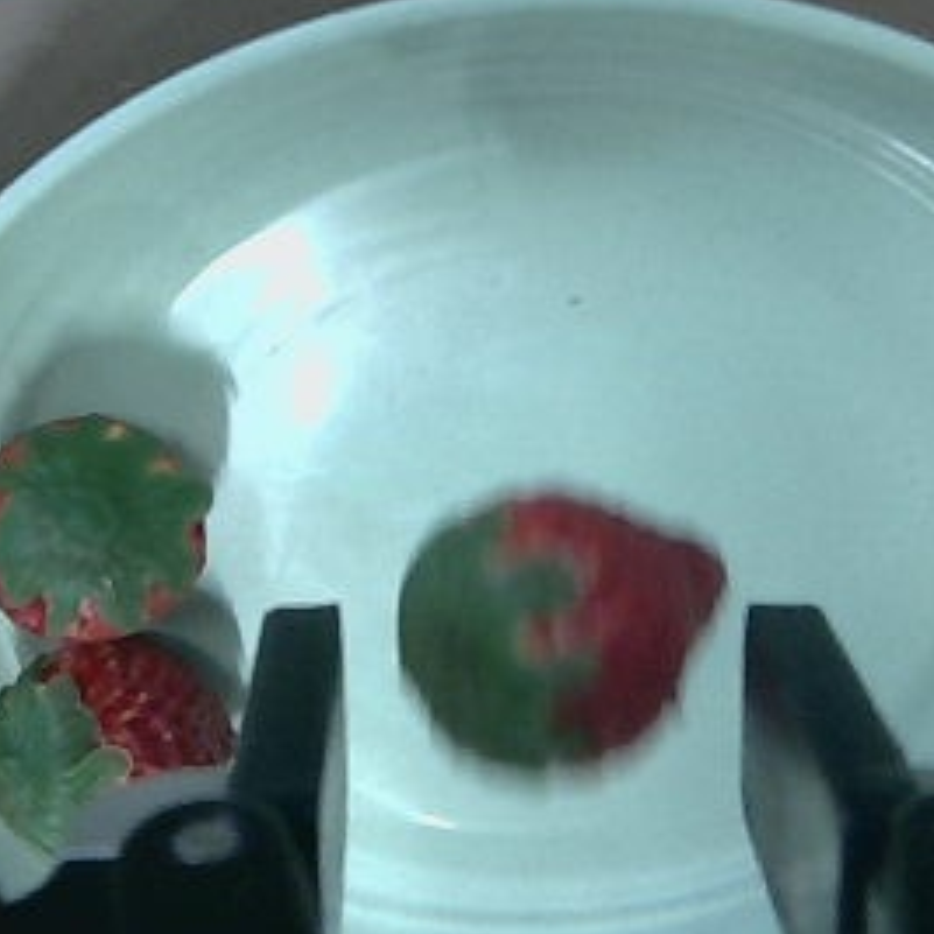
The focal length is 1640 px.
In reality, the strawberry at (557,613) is 29 millimetres wide.
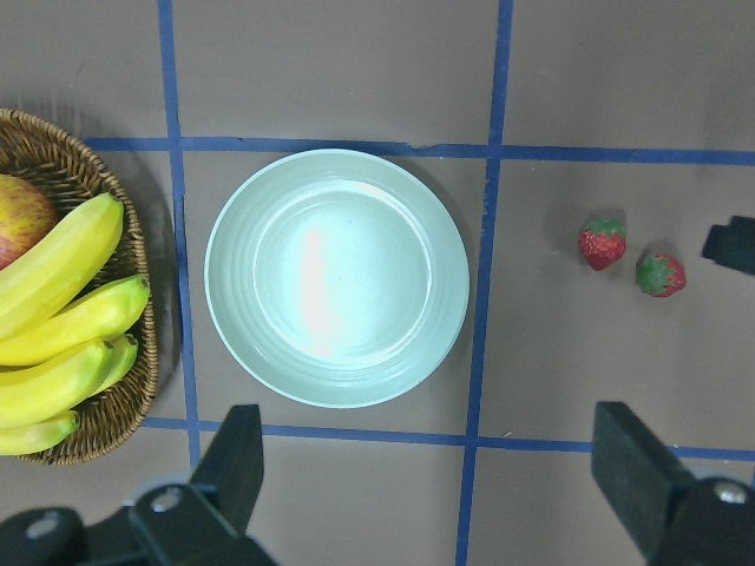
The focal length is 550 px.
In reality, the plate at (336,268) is 197 millimetres wide.
